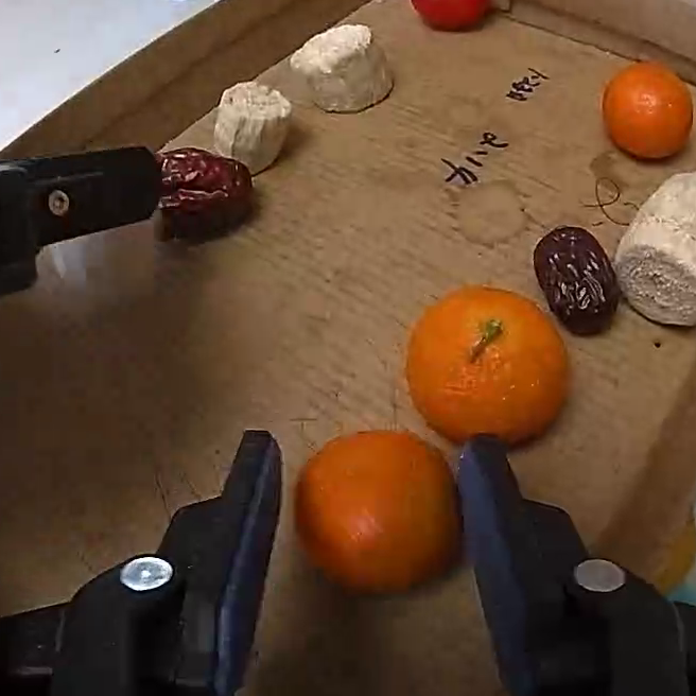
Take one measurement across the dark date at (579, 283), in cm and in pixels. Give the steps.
Actual size ≈ 2.9 cm
Edge pixels: (555, 229), (601, 331)
Size in the image = sqrt((601 - 555)^2 + (331 - 229)^2) = 112 px
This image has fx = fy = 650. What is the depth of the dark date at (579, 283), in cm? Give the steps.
Distance from the camera = focal length * actual size / size in the image = 650 * 2.9 / 112 = 16.8 cm
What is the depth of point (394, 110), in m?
0.227
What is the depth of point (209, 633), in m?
0.070
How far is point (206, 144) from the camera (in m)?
0.230
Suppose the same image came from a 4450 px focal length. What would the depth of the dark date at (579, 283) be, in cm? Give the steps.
Distance from the camera = focal length * actual size / size in the image = 4450 * 2.9 / 112 = 115.2 cm
